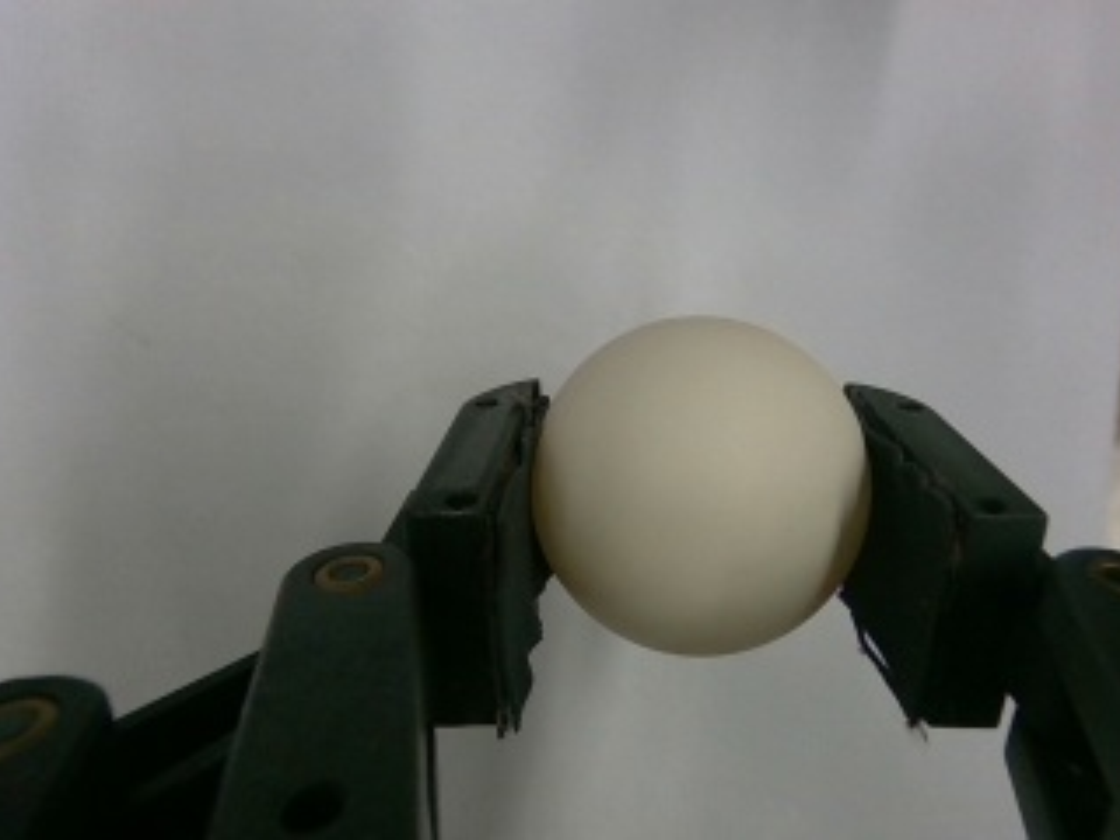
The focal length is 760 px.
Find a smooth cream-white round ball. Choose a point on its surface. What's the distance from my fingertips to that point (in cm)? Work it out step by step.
Where the fingertips would meet: at (684, 471), depth ≈ 11.4 cm
Smooth cream-white round ball: at (705, 477), depth ≈ 7.0 cm
Ahead = object depth - fingertip depth = 7.0 - 11.4 = -4.4 cm
Right of the fingertips ≈ -0.2 cm
Down from the fingertips ≈ -0.2 cm
Straight-line distance = √(ahead² + right² + down²) = √((-4.4)² + (-0.2)² + (-0.2)²) = 4.4 cm
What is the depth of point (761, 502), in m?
0.071
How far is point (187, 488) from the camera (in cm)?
14.7
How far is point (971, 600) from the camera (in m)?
0.066
